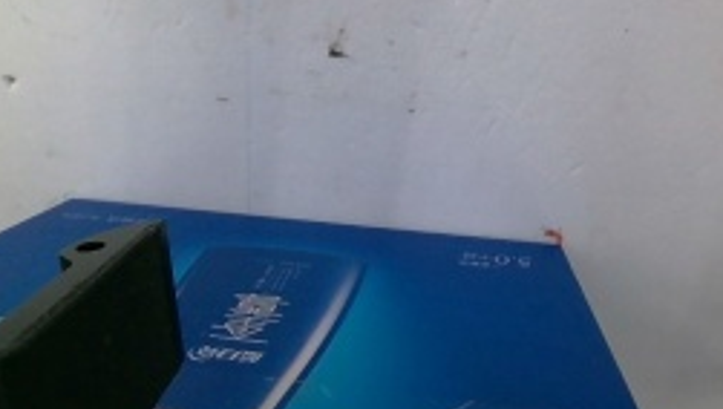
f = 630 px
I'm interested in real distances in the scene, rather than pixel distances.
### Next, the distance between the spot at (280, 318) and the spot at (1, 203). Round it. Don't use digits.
nineteen centimetres

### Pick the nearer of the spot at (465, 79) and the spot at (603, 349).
the spot at (603, 349)

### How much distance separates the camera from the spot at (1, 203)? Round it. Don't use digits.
thirty-three centimetres

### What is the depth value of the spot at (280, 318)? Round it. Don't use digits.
twenty-one centimetres

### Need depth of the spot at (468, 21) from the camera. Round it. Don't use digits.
twenty-eight centimetres

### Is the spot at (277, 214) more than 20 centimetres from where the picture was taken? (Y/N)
Y

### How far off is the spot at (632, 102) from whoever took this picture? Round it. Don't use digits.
twenty-eight centimetres

